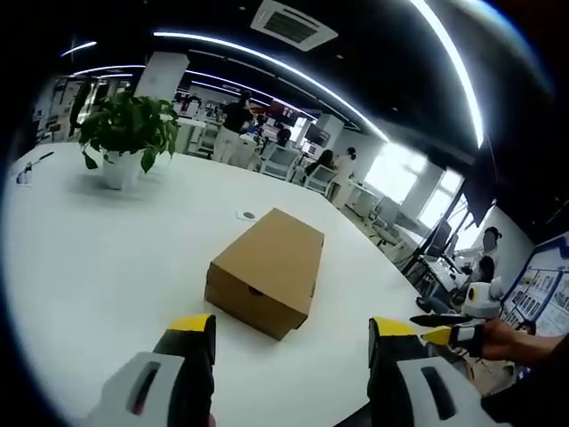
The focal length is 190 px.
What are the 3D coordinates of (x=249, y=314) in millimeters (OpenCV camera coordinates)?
(-68, 130, 268)

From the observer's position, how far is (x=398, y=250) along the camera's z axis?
6.954 ft

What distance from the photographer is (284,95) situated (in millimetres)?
4733

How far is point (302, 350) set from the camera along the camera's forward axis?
0.279m

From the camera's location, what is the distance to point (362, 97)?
10.926 feet

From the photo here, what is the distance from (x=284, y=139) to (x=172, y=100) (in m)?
4.139

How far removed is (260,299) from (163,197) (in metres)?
0.449

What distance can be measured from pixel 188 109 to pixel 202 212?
509.6 cm

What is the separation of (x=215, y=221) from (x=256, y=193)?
1.142 feet

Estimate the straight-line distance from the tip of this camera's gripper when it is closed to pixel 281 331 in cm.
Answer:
17.9

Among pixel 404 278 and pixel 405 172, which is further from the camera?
pixel 405 172

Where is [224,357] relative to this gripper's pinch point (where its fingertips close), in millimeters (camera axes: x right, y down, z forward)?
(-97, 132, 90)

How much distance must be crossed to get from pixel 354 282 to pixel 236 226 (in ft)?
1.288

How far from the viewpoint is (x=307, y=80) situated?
3429 millimetres

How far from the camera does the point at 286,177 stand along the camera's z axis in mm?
2936

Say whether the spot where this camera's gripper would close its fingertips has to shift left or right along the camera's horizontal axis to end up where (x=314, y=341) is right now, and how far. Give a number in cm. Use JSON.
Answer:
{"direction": "right", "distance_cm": 4.3}

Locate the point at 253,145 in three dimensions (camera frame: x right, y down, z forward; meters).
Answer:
(-0.641, -1.411, 2.808)

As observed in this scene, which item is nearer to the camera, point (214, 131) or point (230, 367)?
point (230, 367)

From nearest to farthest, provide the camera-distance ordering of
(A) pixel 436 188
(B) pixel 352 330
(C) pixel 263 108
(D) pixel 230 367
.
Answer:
(D) pixel 230 367 < (B) pixel 352 330 < (A) pixel 436 188 < (C) pixel 263 108

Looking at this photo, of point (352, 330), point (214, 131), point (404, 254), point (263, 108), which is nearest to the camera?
point (352, 330)

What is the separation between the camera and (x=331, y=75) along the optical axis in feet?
9.619

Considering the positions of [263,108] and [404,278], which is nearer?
[404,278]

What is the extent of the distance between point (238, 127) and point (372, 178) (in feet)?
12.744

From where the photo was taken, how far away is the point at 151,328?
0.187 metres

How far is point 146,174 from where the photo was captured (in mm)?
512

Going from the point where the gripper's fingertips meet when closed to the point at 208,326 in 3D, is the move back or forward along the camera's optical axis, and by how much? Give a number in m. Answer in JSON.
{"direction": "back", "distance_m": 0.037}

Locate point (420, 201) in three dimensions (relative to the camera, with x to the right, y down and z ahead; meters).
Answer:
(3.154, -0.740, 3.833)
